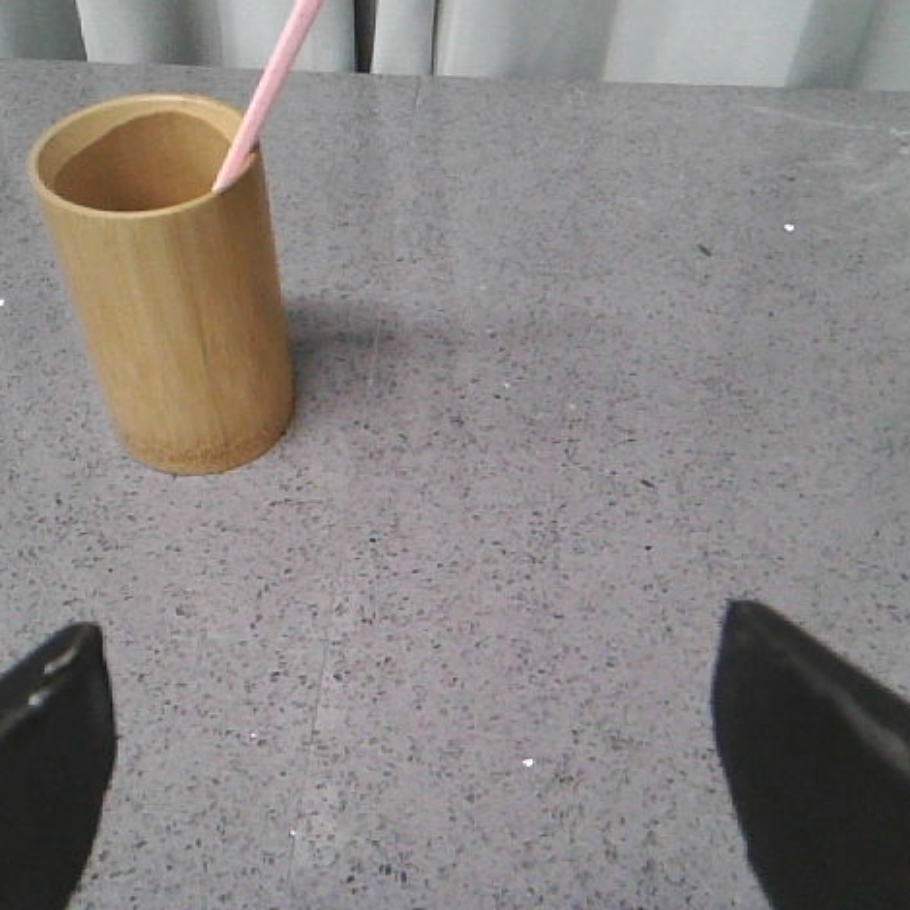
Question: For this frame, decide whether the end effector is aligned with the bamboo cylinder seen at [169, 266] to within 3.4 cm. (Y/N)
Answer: N

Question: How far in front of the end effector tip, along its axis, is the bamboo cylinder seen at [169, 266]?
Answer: 21.4 cm

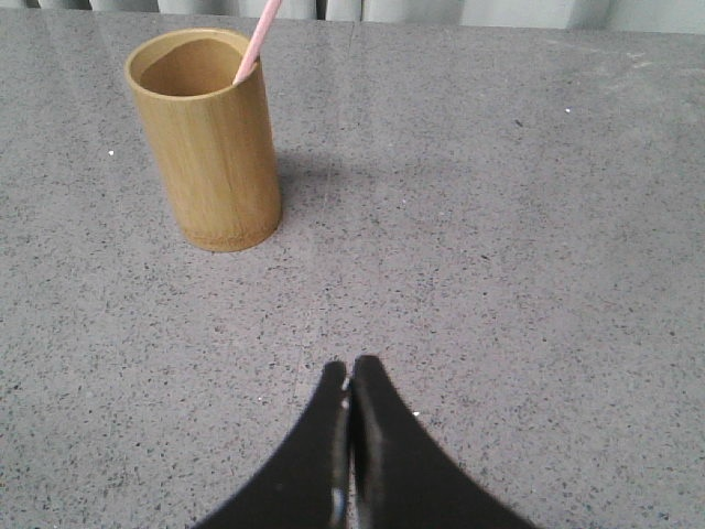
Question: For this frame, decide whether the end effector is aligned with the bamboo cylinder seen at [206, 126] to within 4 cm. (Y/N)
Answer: N

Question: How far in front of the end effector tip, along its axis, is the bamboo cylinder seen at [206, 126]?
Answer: 21.3 cm

